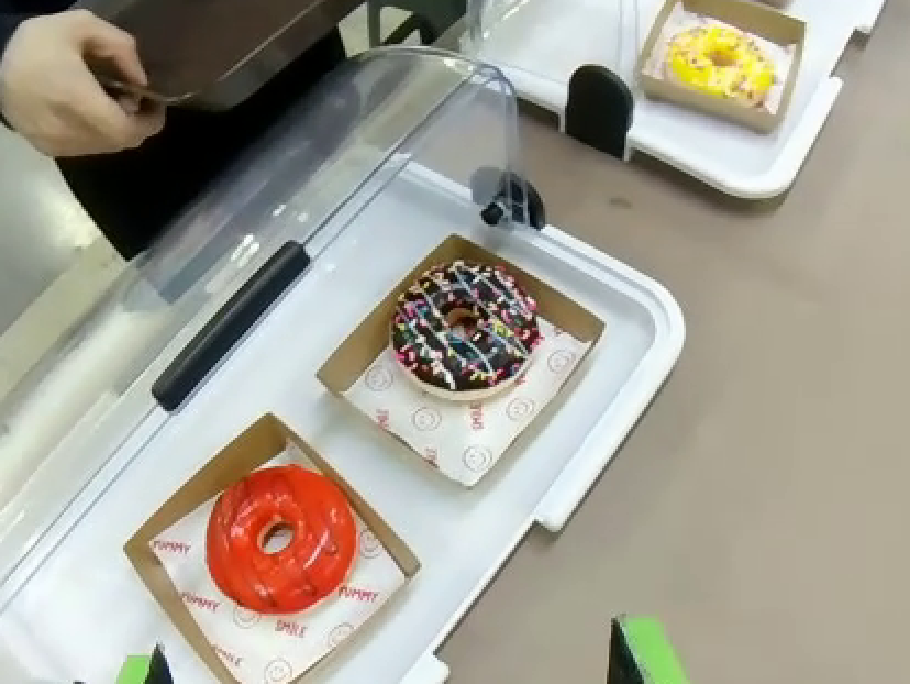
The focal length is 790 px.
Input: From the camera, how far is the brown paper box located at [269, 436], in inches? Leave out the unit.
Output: 19.7
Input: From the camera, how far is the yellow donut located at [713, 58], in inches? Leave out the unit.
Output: 22.7
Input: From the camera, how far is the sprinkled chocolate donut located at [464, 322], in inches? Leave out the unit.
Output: 20.6
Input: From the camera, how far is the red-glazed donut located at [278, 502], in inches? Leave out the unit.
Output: 18.3
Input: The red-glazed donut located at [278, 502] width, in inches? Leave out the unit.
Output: 3.5
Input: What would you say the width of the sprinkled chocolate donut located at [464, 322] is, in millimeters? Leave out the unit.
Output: 91
